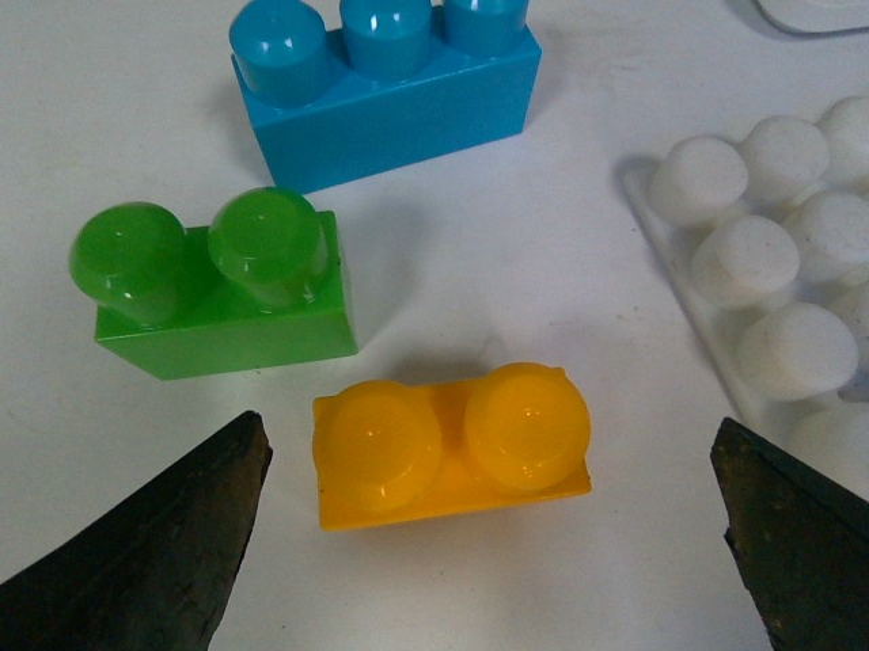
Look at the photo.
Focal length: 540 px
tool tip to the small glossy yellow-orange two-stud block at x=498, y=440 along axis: 5 mm
